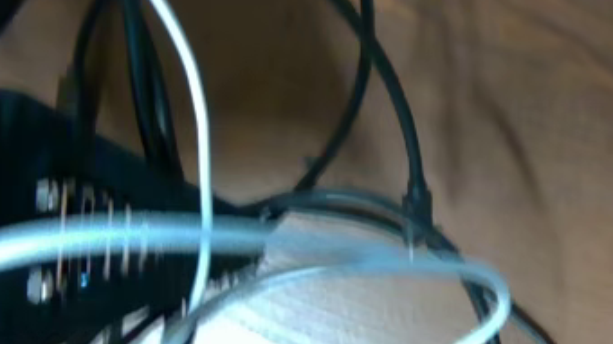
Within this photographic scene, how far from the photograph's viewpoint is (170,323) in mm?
166

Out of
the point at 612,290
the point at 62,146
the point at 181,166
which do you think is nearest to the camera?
the point at 62,146

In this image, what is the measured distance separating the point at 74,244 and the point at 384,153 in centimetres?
14.7

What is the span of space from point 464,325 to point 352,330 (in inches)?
1.96

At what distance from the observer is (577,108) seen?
0.802ft

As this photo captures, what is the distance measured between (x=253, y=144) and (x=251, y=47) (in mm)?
44

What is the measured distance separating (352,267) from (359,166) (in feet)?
0.148

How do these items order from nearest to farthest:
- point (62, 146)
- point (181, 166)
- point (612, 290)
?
point (62, 146) < point (612, 290) < point (181, 166)

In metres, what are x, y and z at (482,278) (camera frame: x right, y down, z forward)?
(0.078, 0.047, 0.250)

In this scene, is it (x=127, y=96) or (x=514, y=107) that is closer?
(x=514, y=107)

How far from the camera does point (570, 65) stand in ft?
0.805

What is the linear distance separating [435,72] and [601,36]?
0.243 ft

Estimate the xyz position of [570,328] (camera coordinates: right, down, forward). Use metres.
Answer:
(0.116, 0.069, 0.243)

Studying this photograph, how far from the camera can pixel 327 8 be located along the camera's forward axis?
0.869ft

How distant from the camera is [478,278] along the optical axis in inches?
9.86

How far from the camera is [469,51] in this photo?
253 millimetres

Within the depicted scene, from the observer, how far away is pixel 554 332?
0.244 metres

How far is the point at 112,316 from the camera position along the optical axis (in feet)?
0.495

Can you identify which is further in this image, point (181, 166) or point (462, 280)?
point (181, 166)

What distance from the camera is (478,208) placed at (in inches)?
9.88

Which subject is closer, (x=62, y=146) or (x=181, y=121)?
(x=62, y=146)

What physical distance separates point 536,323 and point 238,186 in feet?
0.479

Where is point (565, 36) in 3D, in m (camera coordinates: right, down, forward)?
(0.113, -0.059, 0.246)
